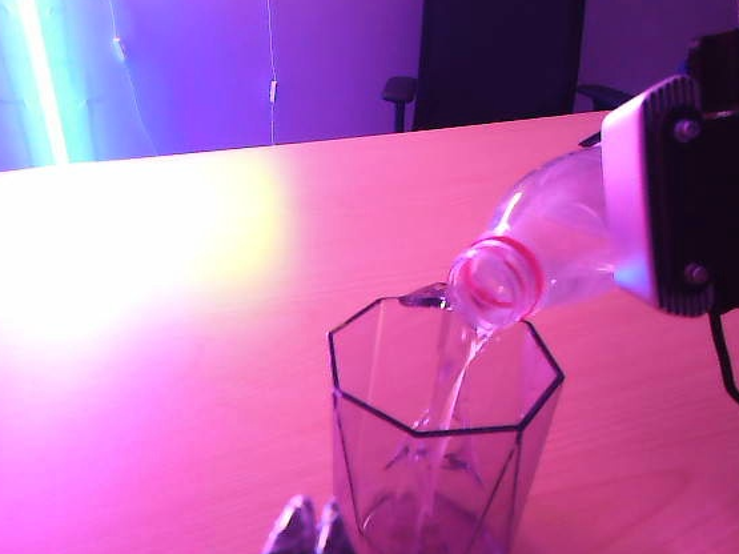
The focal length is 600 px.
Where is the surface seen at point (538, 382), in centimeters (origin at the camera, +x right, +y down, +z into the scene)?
(5.8, 3.6, 20.5)

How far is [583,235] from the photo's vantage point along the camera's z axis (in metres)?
0.222

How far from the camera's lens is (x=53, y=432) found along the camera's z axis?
12.27 inches

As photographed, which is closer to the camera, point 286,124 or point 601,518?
point 601,518

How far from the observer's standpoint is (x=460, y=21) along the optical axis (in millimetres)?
1713

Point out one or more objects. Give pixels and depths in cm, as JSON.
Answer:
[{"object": "mug", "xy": [445, 482], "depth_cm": 18.8}]

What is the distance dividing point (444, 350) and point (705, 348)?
0.759ft

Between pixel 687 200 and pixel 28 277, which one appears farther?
pixel 28 277

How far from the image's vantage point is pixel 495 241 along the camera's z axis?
21.7 centimetres

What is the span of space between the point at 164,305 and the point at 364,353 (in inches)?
9.09

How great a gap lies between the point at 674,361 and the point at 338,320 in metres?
0.213

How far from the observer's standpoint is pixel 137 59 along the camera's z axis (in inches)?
66.10

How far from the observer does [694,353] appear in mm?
382

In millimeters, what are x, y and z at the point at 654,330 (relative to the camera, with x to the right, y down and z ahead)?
(191, 36, 404)

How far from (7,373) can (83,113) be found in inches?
60.53

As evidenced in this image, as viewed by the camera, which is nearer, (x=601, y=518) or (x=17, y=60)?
(x=601, y=518)

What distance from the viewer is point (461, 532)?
0.679 feet

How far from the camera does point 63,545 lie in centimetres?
25.4
